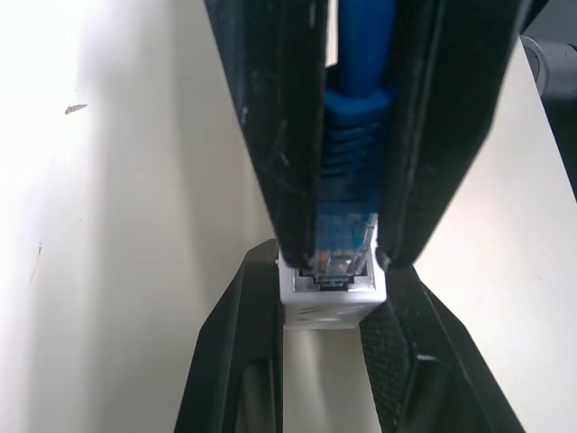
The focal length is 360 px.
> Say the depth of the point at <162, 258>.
About 4 in from the camera.
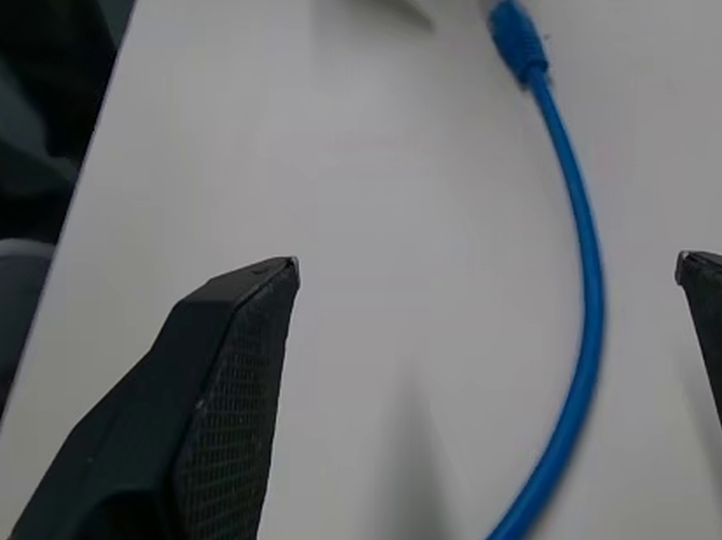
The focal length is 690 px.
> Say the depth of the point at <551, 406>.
About 6 in from the camera.
